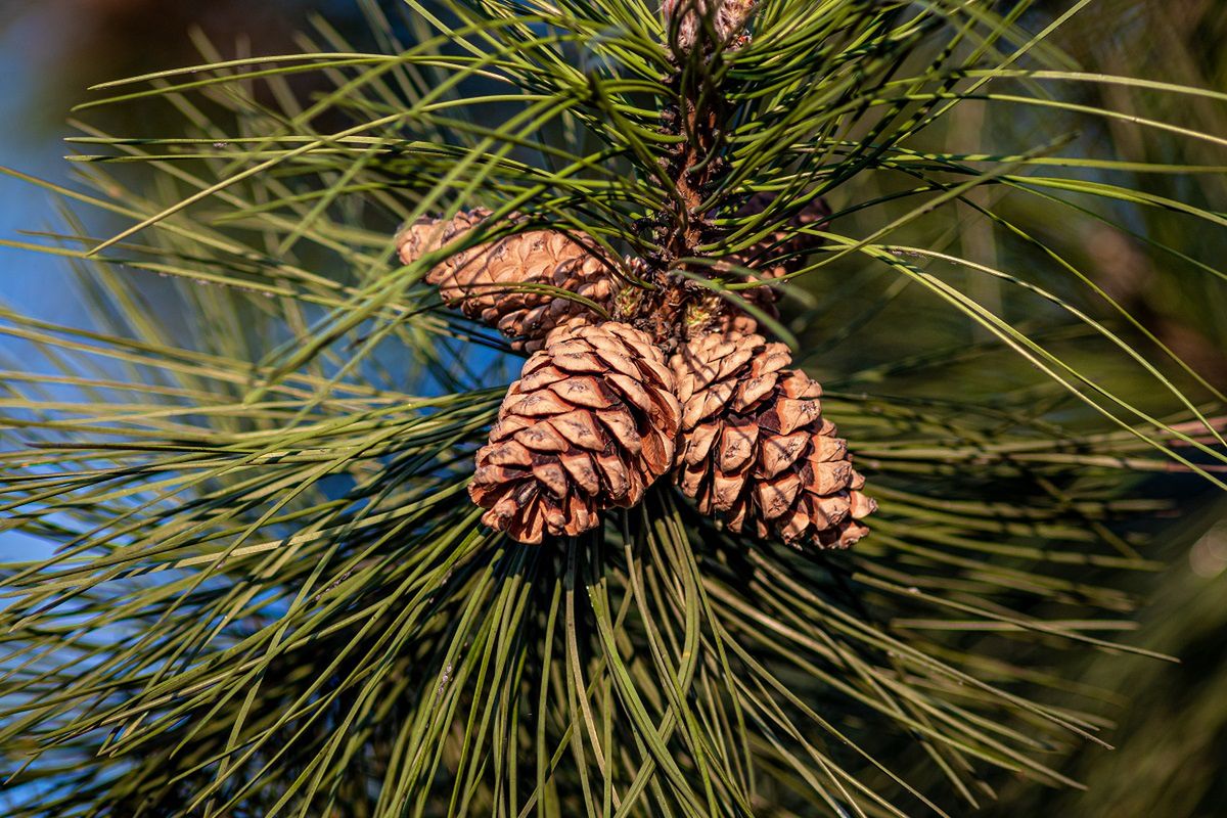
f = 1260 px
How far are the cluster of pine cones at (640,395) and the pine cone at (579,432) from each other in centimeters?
Around 1.9 centimetres
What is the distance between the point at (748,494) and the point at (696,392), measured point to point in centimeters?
Around 3.1 centimetres
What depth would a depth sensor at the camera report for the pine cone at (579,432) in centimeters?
Around 31.2 centimetres
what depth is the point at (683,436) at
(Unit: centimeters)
Around 33.8 centimetres
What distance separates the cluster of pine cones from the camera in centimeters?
Around 31.9 centimetres
